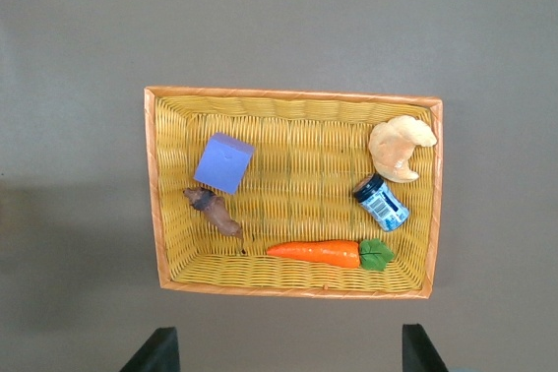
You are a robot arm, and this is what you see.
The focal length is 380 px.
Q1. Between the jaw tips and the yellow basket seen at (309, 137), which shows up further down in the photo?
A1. the jaw tips

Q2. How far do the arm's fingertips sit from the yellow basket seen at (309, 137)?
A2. approx 42.4 cm

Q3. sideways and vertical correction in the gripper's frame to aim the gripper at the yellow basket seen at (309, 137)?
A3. 0.3 cm right, 9.4 cm up

